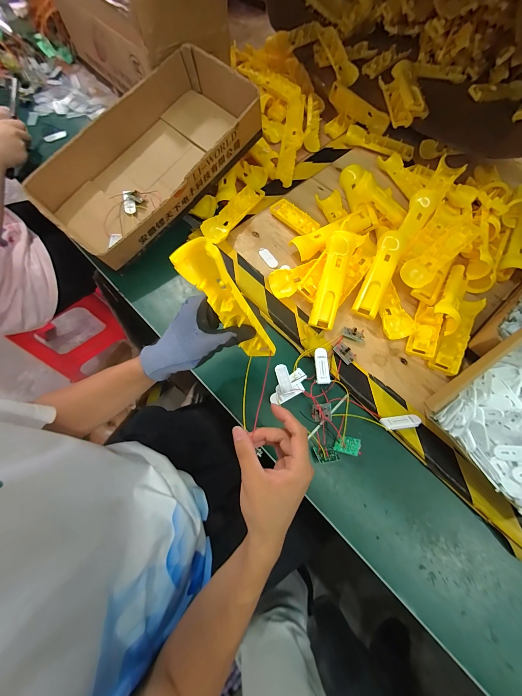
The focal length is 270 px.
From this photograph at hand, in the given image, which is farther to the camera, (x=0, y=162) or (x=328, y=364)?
(x=0, y=162)

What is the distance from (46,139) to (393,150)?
82.3 cm

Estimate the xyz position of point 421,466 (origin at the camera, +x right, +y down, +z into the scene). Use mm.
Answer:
(237, 174, 397)

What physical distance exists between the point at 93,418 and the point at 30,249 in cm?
63.8

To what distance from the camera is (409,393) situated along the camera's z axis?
429 millimetres

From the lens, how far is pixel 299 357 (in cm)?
45.3

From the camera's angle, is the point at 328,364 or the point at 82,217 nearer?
the point at 328,364

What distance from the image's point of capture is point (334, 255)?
1.462 ft

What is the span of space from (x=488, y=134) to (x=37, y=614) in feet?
3.600

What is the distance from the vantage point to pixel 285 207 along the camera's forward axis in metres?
0.554

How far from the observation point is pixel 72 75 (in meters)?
0.734

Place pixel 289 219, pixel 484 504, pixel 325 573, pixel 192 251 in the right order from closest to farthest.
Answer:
pixel 192 251
pixel 484 504
pixel 289 219
pixel 325 573

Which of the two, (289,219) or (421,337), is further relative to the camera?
(289,219)

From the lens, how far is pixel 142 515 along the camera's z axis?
386 millimetres

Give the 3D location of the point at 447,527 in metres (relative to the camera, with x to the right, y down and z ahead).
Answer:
(0.259, 0.250, 0.375)

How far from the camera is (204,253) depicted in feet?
0.902

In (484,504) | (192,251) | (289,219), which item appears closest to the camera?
(192,251)

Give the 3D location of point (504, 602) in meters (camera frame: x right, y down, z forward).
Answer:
(0.306, 0.321, 0.339)

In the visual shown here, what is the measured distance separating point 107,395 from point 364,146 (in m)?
0.756

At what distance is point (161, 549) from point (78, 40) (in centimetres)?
112.3

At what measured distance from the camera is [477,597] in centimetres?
34.1

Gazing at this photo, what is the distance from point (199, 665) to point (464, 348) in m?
0.548

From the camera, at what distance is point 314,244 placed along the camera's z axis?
0.497 m
